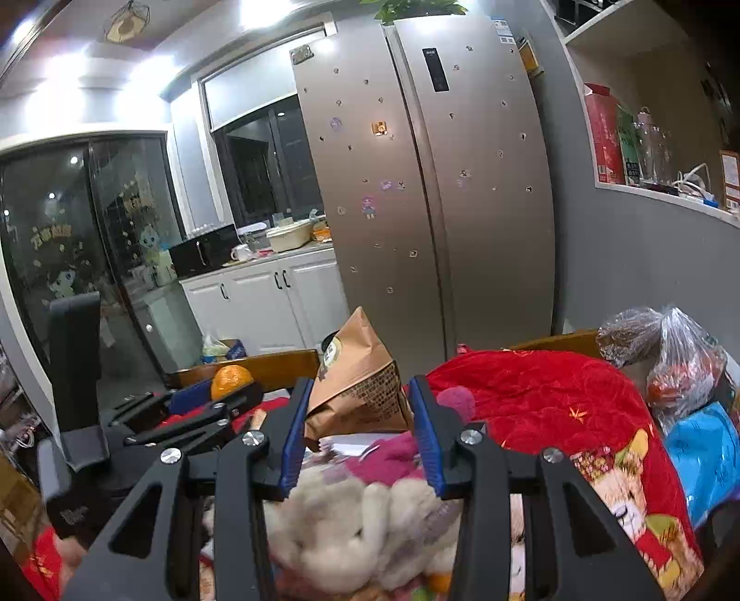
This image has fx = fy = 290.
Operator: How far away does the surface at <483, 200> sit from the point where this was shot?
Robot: Approx. 92.2cm.
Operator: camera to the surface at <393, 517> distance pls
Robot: Approx. 16.5cm.
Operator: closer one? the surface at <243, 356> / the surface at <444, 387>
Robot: The surface at <444, 387>.
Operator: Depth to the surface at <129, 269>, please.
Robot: Approx. 145.5cm.
